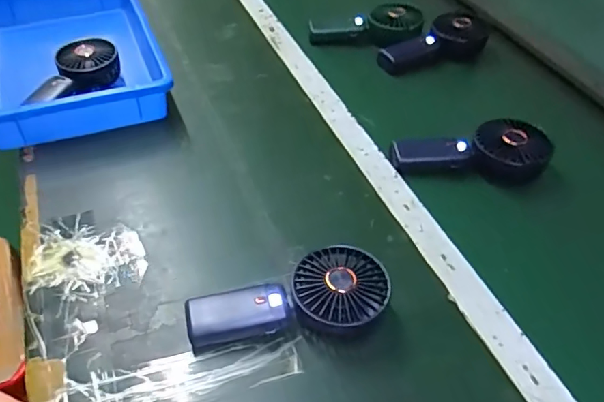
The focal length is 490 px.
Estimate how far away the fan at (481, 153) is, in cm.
59.0
